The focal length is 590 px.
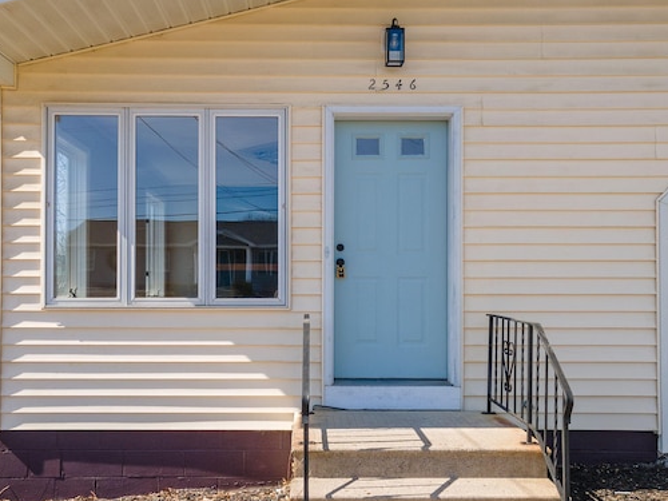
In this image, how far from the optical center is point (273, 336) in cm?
422

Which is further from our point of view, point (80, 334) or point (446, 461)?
point (80, 334)

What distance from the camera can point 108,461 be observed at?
4116mm

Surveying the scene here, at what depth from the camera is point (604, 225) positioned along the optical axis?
439cm

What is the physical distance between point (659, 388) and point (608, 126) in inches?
76.5

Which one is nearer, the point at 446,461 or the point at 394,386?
the point at 446,461

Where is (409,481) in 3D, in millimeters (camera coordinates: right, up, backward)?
(440, -1352, -3418)

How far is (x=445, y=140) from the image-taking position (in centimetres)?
451

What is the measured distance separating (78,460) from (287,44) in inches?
132

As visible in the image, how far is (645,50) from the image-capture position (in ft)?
14.6

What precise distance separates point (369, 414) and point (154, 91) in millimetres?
2779

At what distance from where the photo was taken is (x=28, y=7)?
356 cm

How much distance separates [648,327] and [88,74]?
4.46 m

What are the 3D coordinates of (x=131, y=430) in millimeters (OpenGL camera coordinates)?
(-1459, -1299, -4155)

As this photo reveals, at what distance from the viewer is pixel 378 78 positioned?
172 inches

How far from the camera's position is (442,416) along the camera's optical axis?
162 inches

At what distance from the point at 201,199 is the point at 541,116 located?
255cm

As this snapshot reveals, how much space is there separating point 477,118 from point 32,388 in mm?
3761

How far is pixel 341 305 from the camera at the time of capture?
4.41 metres

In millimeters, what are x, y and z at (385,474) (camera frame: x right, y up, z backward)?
(304, -1334, -3469)

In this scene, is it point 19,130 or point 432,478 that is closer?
point 432,478
